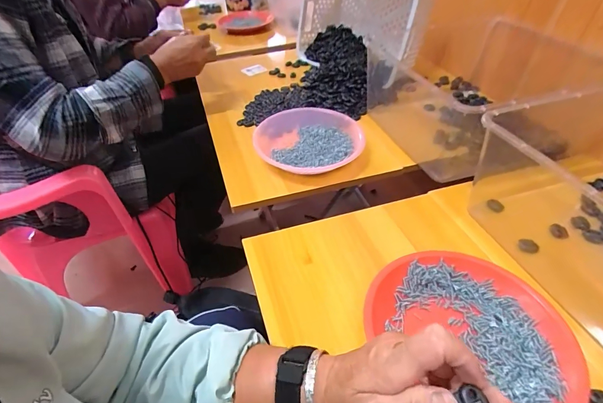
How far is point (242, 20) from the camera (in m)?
1.185
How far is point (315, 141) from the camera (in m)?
0.591
